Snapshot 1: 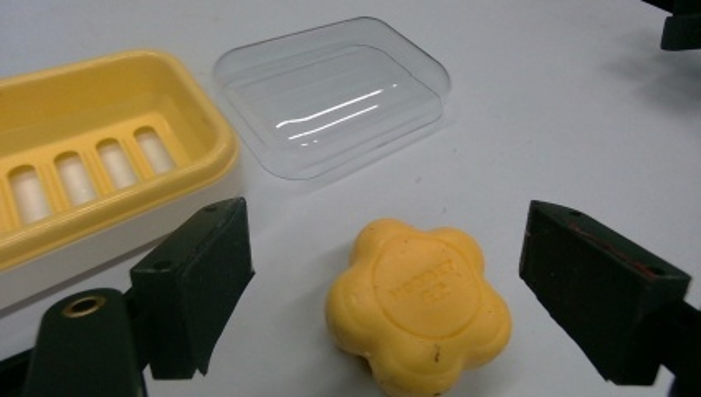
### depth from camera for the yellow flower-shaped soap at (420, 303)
11.7 centimetres

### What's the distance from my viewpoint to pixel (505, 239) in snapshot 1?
18.0 centimetres

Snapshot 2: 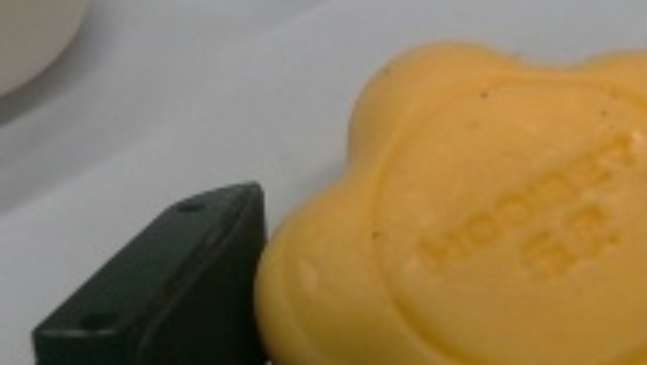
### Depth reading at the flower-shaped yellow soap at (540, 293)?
6.5 centimetres

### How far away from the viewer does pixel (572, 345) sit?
6.3 centimetres

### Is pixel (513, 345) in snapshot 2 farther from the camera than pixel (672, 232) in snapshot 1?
nope

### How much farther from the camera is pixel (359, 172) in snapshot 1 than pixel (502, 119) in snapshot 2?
11.7 centimetres

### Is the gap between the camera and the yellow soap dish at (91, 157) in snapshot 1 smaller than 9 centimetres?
nope

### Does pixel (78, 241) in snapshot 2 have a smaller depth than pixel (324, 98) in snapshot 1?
yep

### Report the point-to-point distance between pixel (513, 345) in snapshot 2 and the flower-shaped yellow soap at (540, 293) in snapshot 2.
0.5 centimetres

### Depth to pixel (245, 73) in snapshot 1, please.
23.3 centimetres

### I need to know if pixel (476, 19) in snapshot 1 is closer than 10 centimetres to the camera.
nope

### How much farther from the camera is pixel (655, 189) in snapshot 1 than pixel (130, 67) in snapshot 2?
6.8 centimetres

